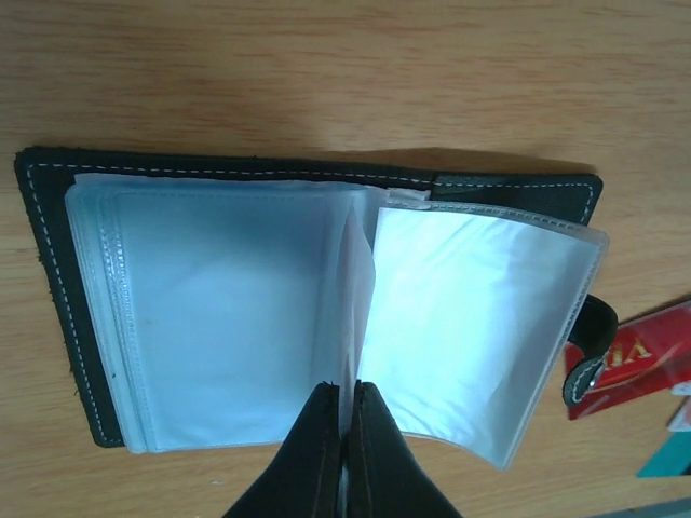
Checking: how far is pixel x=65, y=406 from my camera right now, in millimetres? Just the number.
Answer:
137
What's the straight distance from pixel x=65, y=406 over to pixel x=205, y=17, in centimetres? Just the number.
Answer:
12.7
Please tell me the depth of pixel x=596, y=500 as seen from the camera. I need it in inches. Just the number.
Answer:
9.8
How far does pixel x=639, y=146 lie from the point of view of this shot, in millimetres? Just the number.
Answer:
128
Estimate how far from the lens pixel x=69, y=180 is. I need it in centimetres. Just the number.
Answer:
10.0
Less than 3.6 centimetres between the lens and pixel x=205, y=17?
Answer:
No
